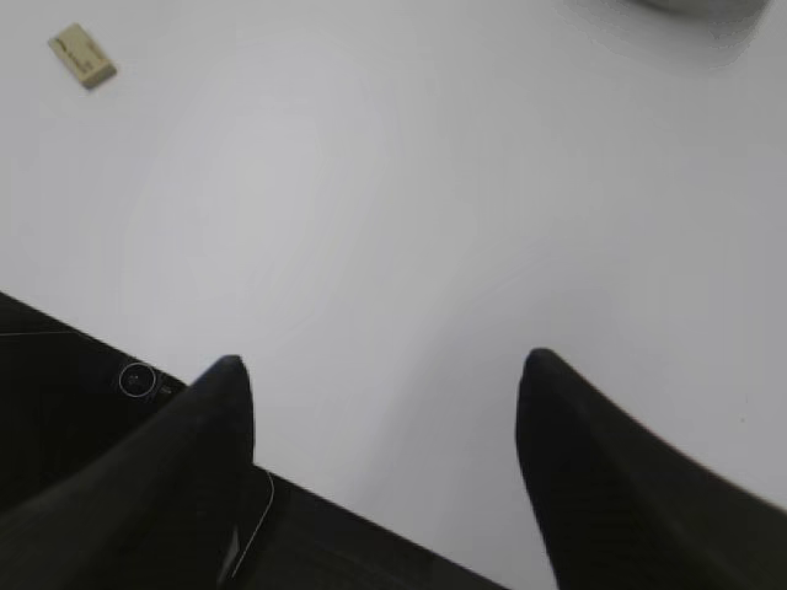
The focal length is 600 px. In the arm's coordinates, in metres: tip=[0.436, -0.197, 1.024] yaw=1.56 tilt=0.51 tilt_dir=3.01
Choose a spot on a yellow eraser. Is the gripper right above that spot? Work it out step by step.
Yellow eraser: pixel (75, 48)
Where the gripper would land: (356, 347)
Gap right in the picture ~ -0.161 m
Gap up in the picture ~ 0.172 m
Picture right, in the arm's axes = (cos(yaw), sin(yaw)) = (cos(1.56), sin(1.56)) = (0.011, 1.000)
Picture up, in the arm's axes = (-sin(yaw), cos(yaw)) = (-1.000, 0.011)
Move = gap right * picture right + gap up * picture up = -0.161 * (0.011, 1.000) + 0.172 * (-1.000, 0.011) = (-0.174, -0.159) m
Target = tip + move = (0.436, -0.197) + (-0.174, -0.159) = (0.262, -0.356) m
Distance to move = sqrt((-0.174)**2 + (-0.159)**2) = 0.236 m
Lined up (within 0.02 m)? 0.236 >= 0.02, so no
